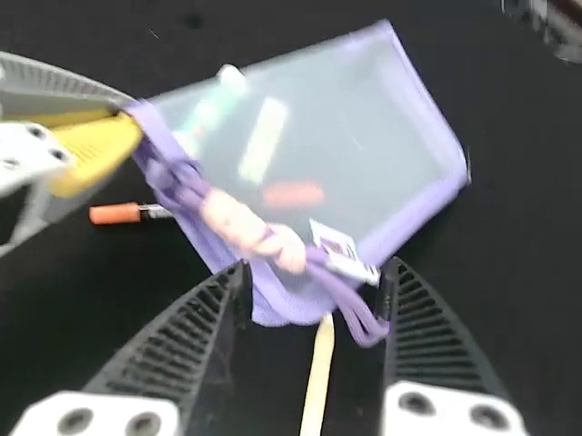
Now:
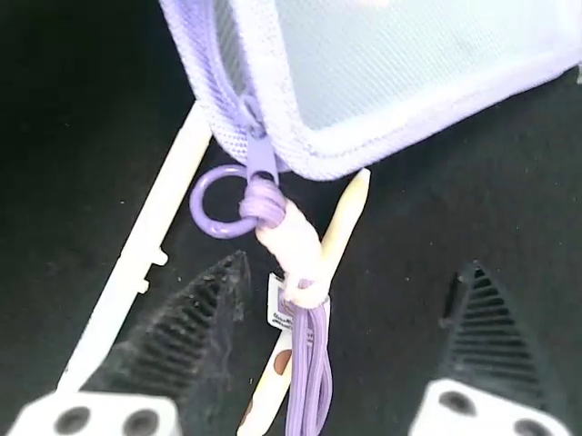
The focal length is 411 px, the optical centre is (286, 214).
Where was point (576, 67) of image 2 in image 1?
[467, 188]
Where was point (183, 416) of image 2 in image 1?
on the gripper
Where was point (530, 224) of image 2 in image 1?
[480, 310]
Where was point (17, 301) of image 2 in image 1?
out of view
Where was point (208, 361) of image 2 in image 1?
on the gripper
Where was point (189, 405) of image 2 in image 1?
on the gripper
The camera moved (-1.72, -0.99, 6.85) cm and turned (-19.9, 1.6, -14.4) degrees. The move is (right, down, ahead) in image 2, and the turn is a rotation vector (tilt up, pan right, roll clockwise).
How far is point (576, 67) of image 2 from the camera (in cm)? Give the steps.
Same point in image 1: (467, 188)
Lens distortion: small
Corrected for the turn = (467, 188) rotated by (19.9, -1.6, 14.4) degrees = (484, 87)
Disparity in x = 484 - 576 = -92 px
Pixels from centre = 484 - 286 = 198 px
Depth = (focal length × move right - pixels from centre × move ahead) / disparity = (411 × (-1.72) - 198 × 6.85) / (-92) = (-706.92 - 1356.3) / (-92) = -2063.22 / (-92) = 22.4 cm
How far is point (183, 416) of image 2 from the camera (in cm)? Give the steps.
Same point in image 1: it moves with the camera, so can't triangulate
Depth by eye ≈ 7.7 cm
